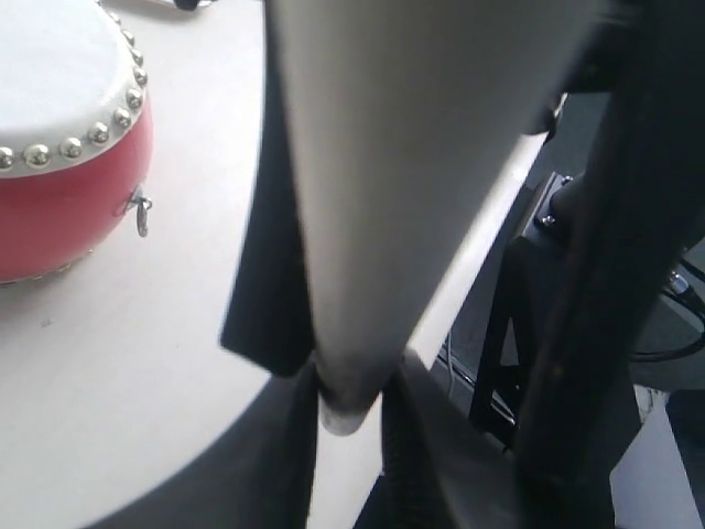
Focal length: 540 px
1. I want the depth gap: how far behind the red drum @ (61, 187) is the beige table @ (133, 398)?
A: 2 inches
B: 1 inch
A
2. Given point (649, 481) and point (532, 273), return the one closer to the camera.
A: point (649, 481)
B: point (532, 273)
A
3. Straight-line distance, the red drum @ (61, 187) to the beige table @ (133, 398)?
A: 11 inches
B: 4 inches
C: 7 inches
B
4. Where along the depth axis is point (470, 486), counting from the camera?
A: 3 inches
B: 1 inch
A
5. distance point (532, 273) and point (649, 481)
A: 3 inches
B: 5 inches
C: 7 inches
C
